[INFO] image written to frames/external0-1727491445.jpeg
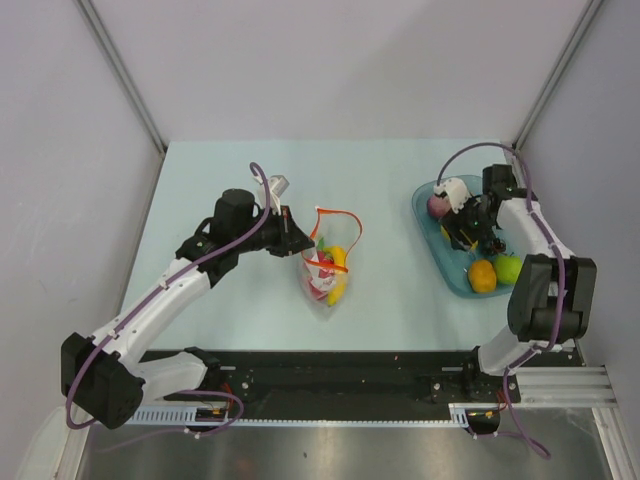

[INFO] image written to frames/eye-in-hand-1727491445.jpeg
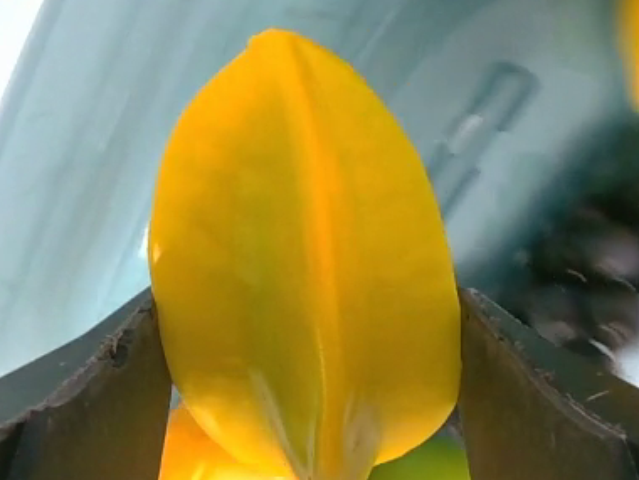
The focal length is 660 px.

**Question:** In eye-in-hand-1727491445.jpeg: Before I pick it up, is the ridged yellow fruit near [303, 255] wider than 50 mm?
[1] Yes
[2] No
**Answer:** 1

